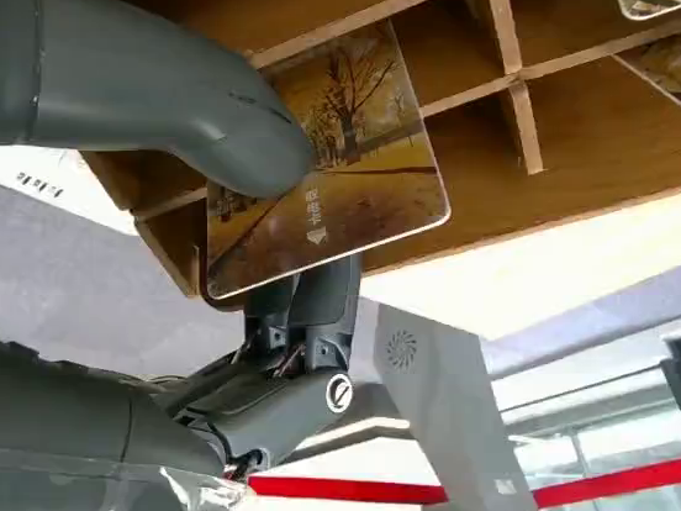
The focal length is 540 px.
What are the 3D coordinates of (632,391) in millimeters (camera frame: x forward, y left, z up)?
(3385, -1769, -834)

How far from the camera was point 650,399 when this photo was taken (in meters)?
3.300

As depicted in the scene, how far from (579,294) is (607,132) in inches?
16.53

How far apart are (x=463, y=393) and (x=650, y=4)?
3.978 ft

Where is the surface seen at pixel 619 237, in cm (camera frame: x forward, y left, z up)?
(45.2, -22.6, 1.4)

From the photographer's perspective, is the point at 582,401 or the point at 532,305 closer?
the point at 532,305

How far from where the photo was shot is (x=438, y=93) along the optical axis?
14.4cm

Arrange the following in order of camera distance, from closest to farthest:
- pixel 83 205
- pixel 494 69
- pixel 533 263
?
pixel 494 69 < pixel 83 205 < pixel 533 263

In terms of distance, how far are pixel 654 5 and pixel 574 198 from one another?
54 millimetres

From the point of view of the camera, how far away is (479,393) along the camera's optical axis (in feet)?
4.275

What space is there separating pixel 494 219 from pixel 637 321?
3.105m

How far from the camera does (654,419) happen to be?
327.2 centimetres

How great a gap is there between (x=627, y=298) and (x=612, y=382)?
113.0cm

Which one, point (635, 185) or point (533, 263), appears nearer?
point (635, 185)

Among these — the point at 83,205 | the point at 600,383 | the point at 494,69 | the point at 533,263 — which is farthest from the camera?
the point at 600,383

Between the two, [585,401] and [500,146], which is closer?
[500,146]

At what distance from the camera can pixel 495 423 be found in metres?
1.275

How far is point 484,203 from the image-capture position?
6.32 inches

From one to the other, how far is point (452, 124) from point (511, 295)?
0.382 metres

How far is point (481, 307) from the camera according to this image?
540mm

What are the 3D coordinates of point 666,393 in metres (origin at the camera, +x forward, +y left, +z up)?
(3.245, -1.890, -0.804)

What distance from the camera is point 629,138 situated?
0.503 feet

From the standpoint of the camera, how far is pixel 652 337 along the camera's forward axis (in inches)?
119.14
